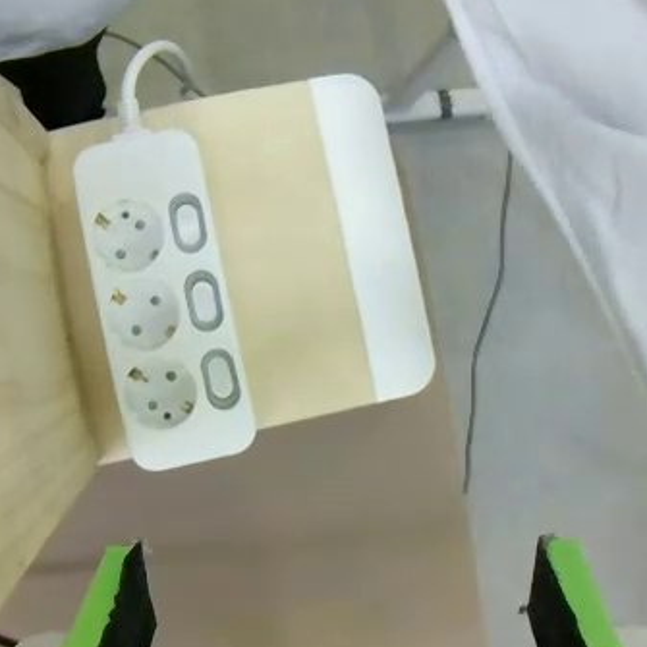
Tell me the width of the white power strip at pixel <143, 205> in the real world. 6.8cm
Guess the length of the white power strip at pixel <143, 205>. 17.8cm
How far is the white power strip at pixel <143, 205> from me, looking through this camera? 35.4cm
